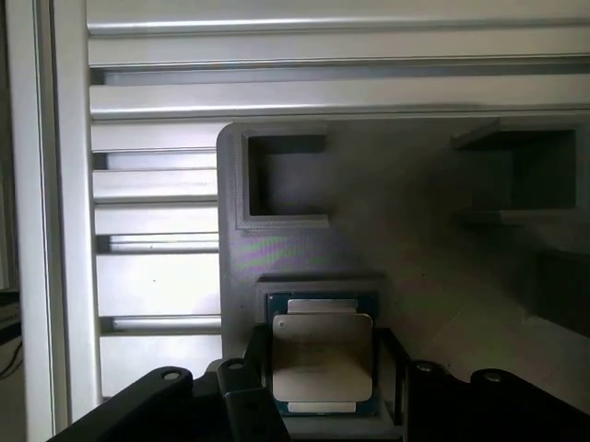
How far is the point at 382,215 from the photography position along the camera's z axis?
6.45 inches

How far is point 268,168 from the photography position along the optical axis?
164 millimetres

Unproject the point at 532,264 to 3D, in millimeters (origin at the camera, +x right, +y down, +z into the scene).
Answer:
(108, 18, 163)

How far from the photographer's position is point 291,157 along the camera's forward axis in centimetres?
16.4

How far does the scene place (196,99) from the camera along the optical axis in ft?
0.553

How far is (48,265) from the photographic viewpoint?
171mm

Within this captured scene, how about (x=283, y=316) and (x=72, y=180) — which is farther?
(x=72, y=180)

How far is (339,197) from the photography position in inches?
6.46

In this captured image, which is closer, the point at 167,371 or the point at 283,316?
the point at 167,371

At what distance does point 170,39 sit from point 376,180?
0.117 m

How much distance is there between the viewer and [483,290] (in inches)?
6.46

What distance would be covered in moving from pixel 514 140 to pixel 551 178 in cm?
2.0

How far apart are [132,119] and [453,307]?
17.4 centimetres

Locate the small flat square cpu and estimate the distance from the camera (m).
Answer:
(322, 362), 0.150 m

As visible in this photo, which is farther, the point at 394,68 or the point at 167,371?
the point at 394,68

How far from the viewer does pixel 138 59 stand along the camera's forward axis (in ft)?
0.554

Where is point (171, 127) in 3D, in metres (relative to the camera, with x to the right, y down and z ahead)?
(-0.057, -0.046, 0.169)

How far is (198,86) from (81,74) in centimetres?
5.6
